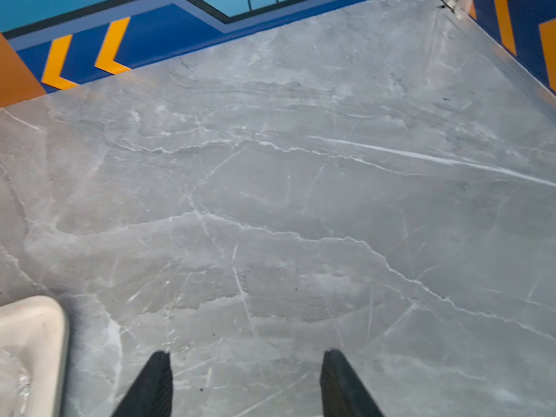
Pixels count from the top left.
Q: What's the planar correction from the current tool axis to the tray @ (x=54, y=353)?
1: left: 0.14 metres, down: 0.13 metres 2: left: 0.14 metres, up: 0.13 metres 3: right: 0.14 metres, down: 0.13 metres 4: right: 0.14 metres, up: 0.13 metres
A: 1: left: 0.14 metres, down: 0.13 metres
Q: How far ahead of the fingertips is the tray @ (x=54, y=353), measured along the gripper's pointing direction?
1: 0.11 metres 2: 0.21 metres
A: 1: 0.11 metres
